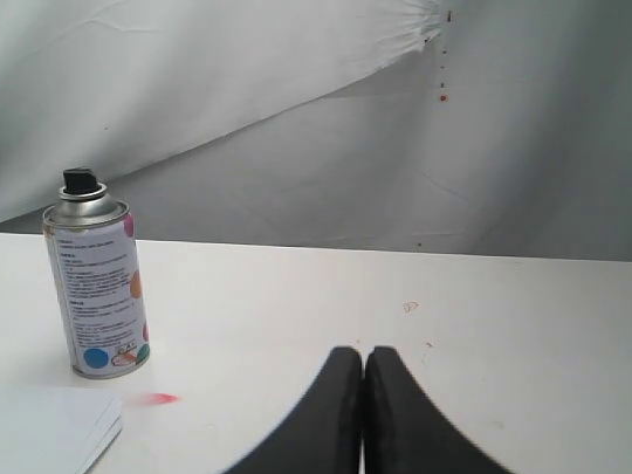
Measured end to end, the spray can is approximately 17 centimetres.
The z-distance from the camera to the spray can is 43 centimetres.
